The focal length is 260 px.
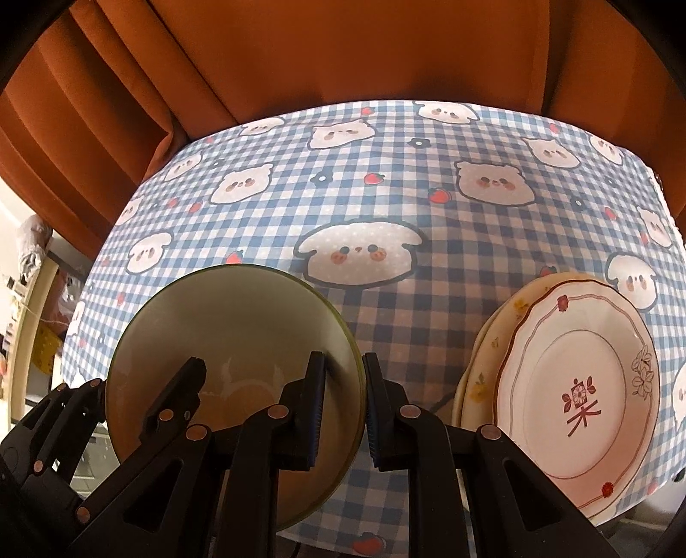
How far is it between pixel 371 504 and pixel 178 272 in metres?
0.327

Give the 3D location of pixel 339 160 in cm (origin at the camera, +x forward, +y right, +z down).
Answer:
(31.8, -0.2, -17.8)

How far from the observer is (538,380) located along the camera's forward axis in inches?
5.45

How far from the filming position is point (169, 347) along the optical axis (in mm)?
130

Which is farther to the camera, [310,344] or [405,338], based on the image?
[405,338]

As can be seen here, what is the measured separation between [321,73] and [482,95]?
11.14 inches

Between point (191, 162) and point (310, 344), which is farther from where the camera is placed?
point (191, 162)

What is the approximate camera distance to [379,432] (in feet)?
0.238

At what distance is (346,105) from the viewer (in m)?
0.382

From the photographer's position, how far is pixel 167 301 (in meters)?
0.127

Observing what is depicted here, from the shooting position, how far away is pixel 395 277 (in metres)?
0.228

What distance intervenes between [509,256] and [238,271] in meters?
0.230

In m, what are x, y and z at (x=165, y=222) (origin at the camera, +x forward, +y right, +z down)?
(0.353, -0.288, -0.120)

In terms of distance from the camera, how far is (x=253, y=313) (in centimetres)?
14.1

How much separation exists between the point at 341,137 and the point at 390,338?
0.988 ft

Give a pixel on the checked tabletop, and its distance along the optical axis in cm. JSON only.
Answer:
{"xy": [386, 193], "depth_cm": 27.3}

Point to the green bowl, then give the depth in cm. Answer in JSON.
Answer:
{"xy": [240, 344], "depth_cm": 14.7}

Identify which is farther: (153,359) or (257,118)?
(257,118)

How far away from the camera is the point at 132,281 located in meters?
0.312
